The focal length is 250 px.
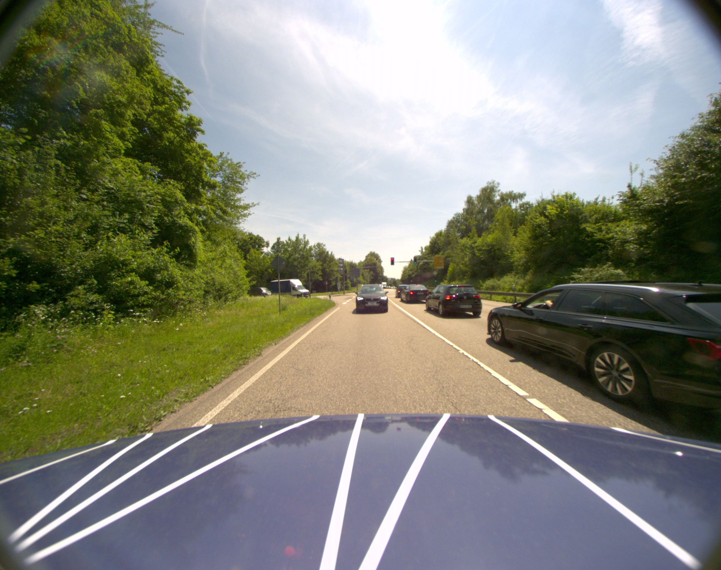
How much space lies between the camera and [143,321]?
26.6ft

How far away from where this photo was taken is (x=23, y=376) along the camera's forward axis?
4337mm

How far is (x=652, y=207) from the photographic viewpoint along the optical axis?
472 inches

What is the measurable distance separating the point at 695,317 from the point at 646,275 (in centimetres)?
1506

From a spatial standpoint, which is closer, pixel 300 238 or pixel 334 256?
pixel 300 238

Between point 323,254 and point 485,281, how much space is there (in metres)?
51.9

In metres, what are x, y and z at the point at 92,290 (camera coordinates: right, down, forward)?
(-7.04, 0.08, 6.61)

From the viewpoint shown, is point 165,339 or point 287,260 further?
point 287,260

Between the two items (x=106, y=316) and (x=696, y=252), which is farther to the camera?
(x=696, y=252)

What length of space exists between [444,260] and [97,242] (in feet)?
175

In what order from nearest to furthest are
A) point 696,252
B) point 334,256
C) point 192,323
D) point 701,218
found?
point 192,323
point 701,218
point 696,252
point 334,256

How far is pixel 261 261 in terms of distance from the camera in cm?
6474

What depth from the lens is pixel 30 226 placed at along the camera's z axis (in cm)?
556

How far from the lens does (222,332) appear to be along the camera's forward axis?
8984 mm

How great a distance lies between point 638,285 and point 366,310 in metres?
13.8

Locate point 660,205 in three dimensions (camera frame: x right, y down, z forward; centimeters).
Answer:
(1344, -371, 1141)

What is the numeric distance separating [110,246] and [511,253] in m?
32.5

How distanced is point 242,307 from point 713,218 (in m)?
22.6

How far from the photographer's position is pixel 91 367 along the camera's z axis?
5.03m

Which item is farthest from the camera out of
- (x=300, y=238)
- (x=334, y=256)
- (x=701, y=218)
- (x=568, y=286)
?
(x=334, y=256)

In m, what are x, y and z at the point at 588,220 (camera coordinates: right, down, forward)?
(16.10, -4.76, 17.97)

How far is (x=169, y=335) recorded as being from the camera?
762cm

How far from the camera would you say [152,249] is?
10161mm
